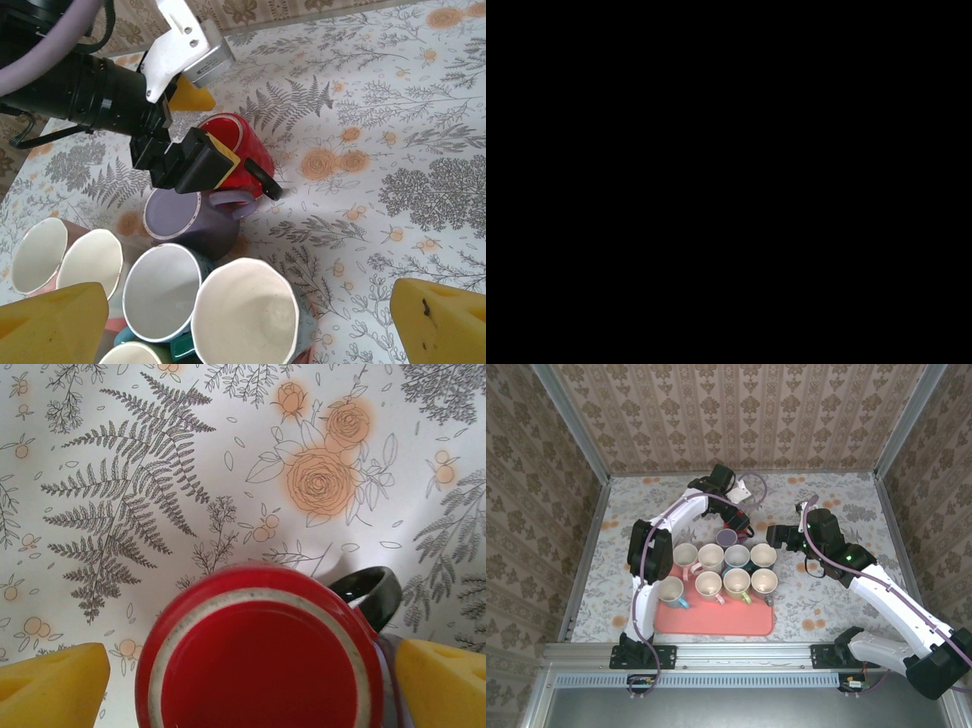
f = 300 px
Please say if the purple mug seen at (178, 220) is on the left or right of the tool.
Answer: left
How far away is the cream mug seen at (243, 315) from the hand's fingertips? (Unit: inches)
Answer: approx. 7.8 inches
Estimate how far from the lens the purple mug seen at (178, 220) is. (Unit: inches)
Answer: approx. 12.0 inches
